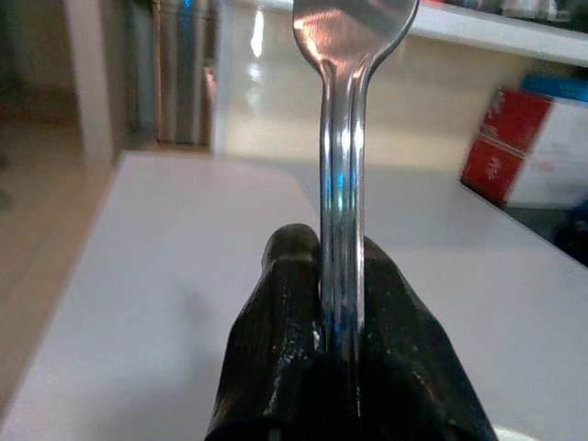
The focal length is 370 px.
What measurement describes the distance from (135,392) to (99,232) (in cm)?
23.0

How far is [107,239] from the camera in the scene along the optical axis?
0.43 metres

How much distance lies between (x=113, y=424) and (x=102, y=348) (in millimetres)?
68

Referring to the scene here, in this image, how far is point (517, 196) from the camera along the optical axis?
0.72m

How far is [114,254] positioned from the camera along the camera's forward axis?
0.41 meters

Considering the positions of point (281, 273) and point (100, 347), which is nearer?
point (281, 273)

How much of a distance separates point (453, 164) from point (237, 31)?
1.737 feet

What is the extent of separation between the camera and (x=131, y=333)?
1.040 feet

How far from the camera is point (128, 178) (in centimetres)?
57.7

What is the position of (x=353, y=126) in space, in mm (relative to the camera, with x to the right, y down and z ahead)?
(12, -18, 73)

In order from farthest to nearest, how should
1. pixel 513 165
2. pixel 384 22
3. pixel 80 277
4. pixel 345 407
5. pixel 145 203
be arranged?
1. pixel 513 165
2. pixel 145 203
3. pixel 80 277
4. pixel 384 22
5. pixel 345 407

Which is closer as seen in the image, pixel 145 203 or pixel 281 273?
pixel 281 273

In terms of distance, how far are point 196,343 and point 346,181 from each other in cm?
28.9

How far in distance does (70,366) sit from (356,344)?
0.30m

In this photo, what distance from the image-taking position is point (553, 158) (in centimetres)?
69.0

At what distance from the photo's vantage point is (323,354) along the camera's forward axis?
2.38 inches

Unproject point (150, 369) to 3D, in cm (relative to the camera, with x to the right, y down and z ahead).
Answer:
(-11.1, 11.8, 28.8)

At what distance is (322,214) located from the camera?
6.7 cm

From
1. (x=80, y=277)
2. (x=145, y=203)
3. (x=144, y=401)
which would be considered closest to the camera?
(x=144, y=401)

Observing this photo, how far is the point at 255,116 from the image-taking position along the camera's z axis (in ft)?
2.27

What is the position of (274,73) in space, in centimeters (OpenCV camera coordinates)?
(-3.4, -25.8, 66.0)

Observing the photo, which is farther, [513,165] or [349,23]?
[513,165]

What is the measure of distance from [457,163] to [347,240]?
0.85m
